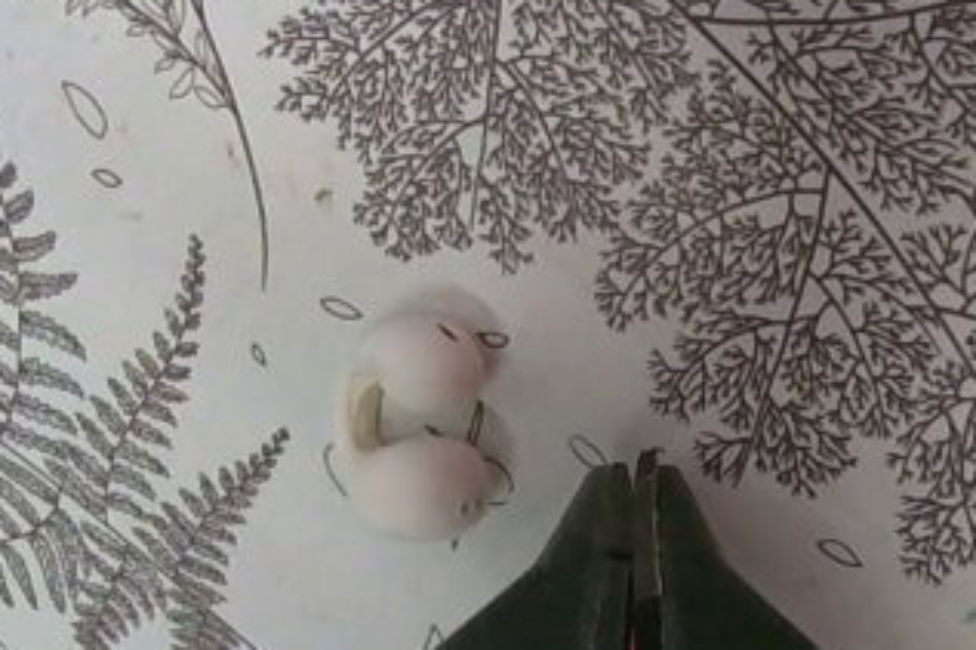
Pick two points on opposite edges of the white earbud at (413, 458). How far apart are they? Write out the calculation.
Physical size ≈ 3.0 cm
Endpoints: (405, 319), (418, 540)
Size in pixels = √((418 - 405)² + (540 - 319)²) = 221 px
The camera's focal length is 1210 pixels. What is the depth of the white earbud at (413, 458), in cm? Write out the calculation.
Depth = focal length × physical size / size in pixels = 1210 × 3.0 / 221 = 16.4 cm
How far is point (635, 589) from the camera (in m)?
0.107
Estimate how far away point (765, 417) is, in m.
0.146
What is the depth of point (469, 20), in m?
0.143
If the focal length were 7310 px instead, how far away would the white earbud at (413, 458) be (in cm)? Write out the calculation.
Depth = focal length × physical size / size in pixels = 7310 × 3.0 / 221 = 99.2 cm
